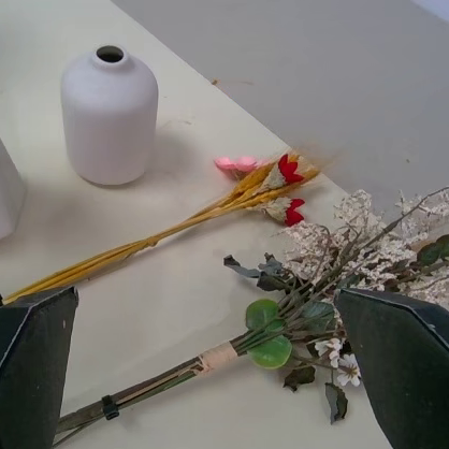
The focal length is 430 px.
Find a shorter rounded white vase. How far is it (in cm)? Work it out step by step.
Location: (110, 91)
Opposite edges: (109, 45), (109, 184)
Size in the image = 184 − 45 = 139 px
Physical size ≈ 11.3 cm
Depth = focal length × physical size / size in the image = 430 × 11.3 / 139 = 35.0 cm
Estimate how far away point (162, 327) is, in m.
0.314
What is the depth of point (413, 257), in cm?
28.6
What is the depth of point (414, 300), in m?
0.083
